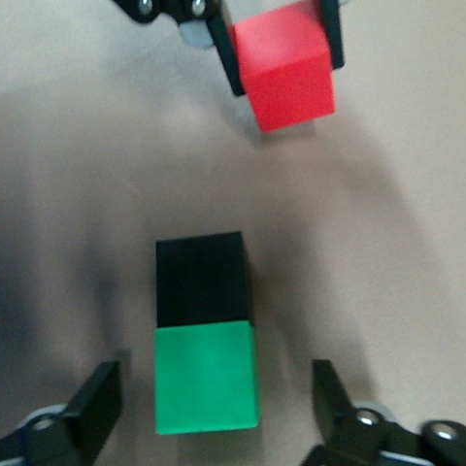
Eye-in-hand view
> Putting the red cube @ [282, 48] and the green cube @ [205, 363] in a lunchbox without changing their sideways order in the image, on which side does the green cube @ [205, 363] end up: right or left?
Left.
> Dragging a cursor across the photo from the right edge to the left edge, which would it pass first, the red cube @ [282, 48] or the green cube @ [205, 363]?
The red cube.
